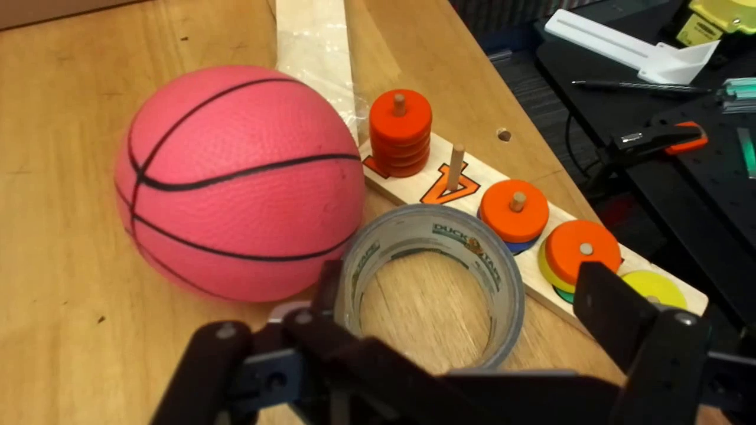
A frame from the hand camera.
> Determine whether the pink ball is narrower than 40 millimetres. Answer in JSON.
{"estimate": false}
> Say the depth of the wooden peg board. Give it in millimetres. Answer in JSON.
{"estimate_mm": 243}
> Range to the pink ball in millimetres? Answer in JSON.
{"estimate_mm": 166}
